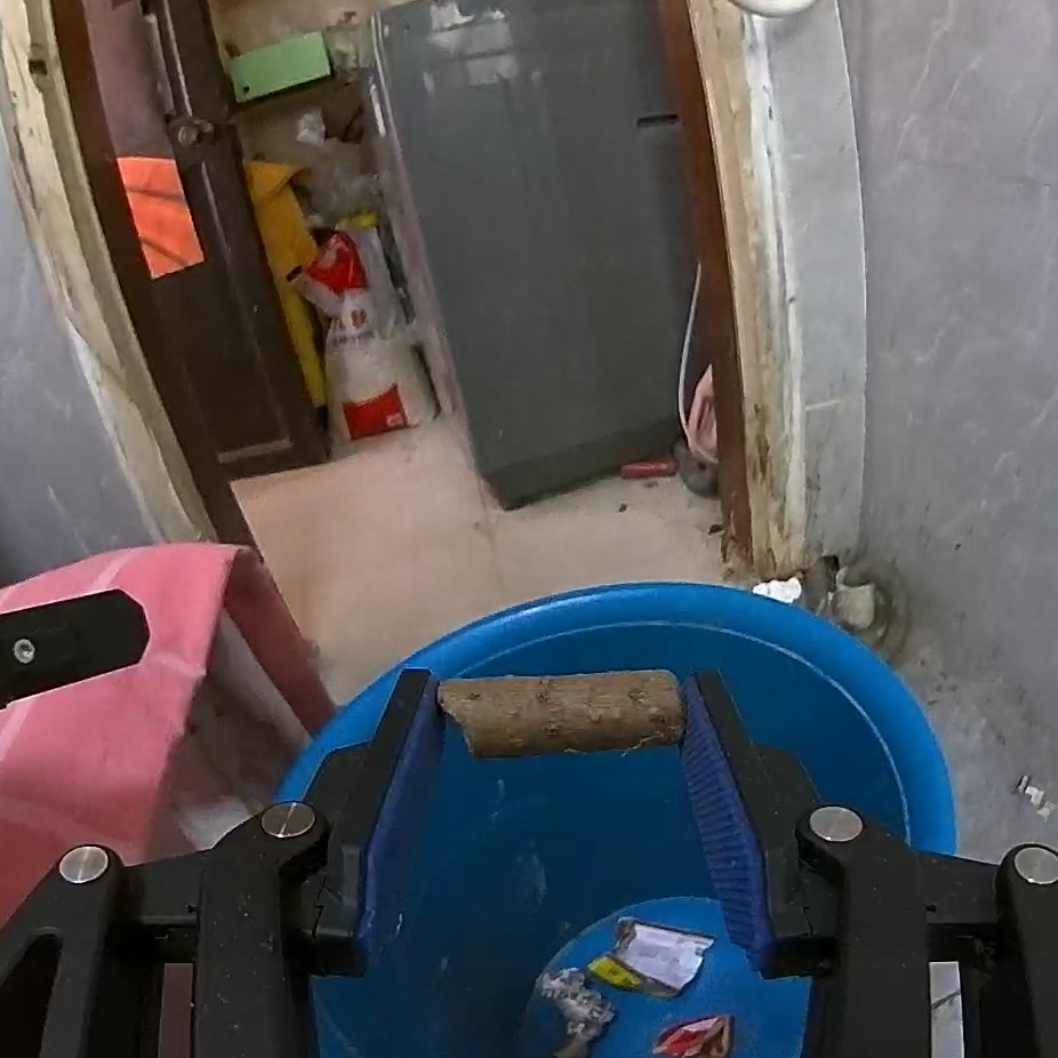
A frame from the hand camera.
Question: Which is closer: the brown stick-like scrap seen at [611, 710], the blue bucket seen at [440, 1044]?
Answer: brown stick-like scrap

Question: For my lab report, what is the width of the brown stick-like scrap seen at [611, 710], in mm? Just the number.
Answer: 12

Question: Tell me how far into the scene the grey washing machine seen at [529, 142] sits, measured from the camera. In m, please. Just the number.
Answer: 0.88

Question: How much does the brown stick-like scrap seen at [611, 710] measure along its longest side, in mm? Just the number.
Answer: 37

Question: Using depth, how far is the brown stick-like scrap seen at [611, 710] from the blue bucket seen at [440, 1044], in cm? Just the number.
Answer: 27

